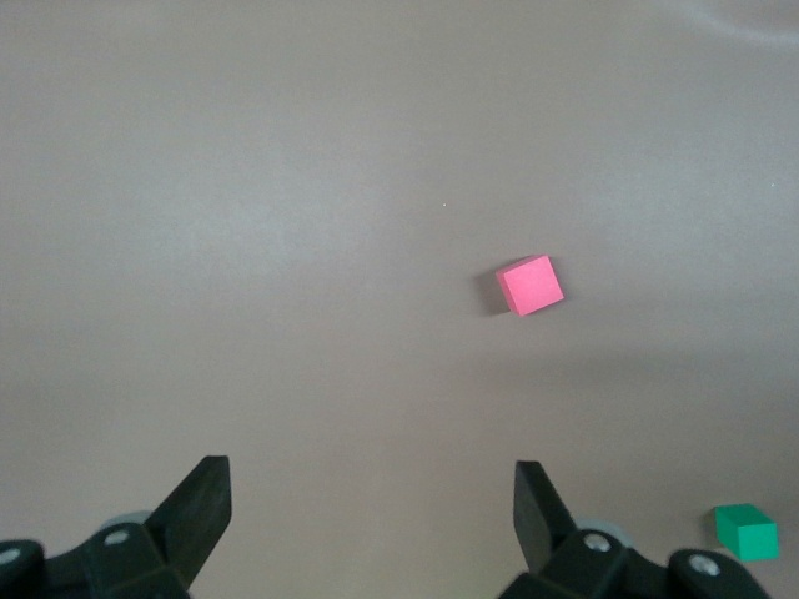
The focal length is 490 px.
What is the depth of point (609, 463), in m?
0.683
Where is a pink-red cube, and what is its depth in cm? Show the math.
Pixel: (531, 287)
Edge pixels: (504, 295), (555, 275)
Size in pixels = √((555 − 504)² + (295 − 275)²) = 55 px
Physical size ≈ 6.7 cm
Distance = focal length × physical size / size in pixels = 490 × 6.7 / 55 = 59.7 cm
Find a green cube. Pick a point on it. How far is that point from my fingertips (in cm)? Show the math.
Where the fingertips would meet: at (373, 487), depth ≈ 16.4 cm
Green cube: at (744, 529), depth ≈ 63.8 cm
Ahead = object depth − fingertip depth = 63.8 − 16.4 = 47.4 cm
Right of the fingertips ≈ 46.4 cm
Down from the fingertips ≈ 23.7 cm
Straight-line distance = √(ahead² + right² + down²) = √(47.4² + 46.4² + 23.7²) = 70.4 cm
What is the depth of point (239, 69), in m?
0.645
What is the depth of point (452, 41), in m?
0.631
